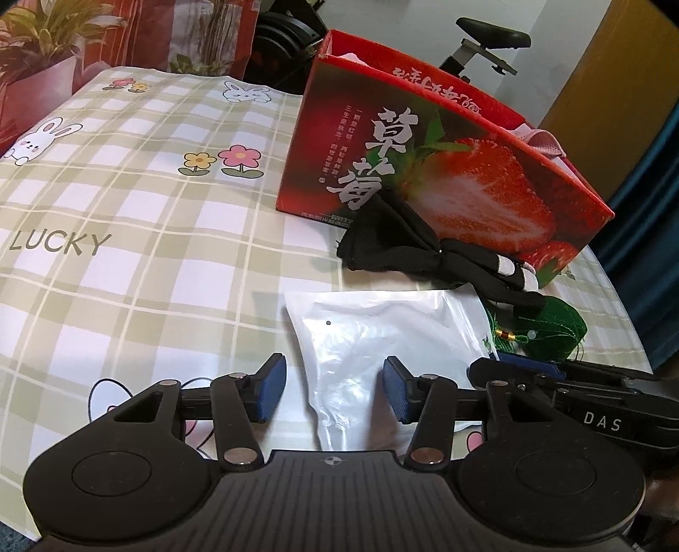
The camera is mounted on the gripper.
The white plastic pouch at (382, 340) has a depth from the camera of 0.179 meters.
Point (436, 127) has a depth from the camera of 0.184 meters.
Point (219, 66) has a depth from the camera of 0.689 meters.
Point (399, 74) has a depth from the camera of 0.332 meters.
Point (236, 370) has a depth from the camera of 0.160 meters.
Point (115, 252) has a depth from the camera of 0.174 meters.
